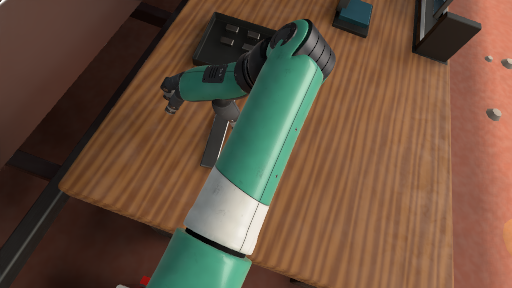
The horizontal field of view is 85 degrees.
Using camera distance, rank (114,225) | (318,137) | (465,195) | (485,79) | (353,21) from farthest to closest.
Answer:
(485,79) → (465,195) → (114,225) → (353,21) → (318,137)

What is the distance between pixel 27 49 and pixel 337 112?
2.498 ft

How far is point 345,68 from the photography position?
774mm

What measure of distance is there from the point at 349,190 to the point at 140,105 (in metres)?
0.500

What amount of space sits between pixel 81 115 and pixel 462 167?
2144 millimetres

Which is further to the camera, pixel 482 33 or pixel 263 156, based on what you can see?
pixel 482 33

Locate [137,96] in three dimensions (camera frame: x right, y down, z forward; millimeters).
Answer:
(-268, -107, 632)

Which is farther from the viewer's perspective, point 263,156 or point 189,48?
point 189,48

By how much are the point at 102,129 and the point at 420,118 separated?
772 millimetres

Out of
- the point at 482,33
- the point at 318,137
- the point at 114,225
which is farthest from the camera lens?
the point at 482,33

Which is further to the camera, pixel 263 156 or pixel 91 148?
pixel 91 148

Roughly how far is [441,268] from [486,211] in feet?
4.391

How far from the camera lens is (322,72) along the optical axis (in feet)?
1.137

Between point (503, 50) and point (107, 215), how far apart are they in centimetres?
300.3

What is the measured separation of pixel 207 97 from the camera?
0.446 m

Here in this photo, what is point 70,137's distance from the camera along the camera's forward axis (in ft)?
4.469

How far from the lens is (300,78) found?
0.316 metres

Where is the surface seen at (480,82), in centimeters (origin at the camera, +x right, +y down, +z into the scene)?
(161.9, -44.3, 201.5)

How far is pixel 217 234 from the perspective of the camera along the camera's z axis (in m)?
0.261

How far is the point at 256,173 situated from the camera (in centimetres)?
28.3

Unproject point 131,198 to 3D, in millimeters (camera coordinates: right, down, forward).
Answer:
(-238, 104, 533)

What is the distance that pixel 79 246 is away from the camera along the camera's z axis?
1.166 meters

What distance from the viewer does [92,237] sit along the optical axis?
46.76 inches
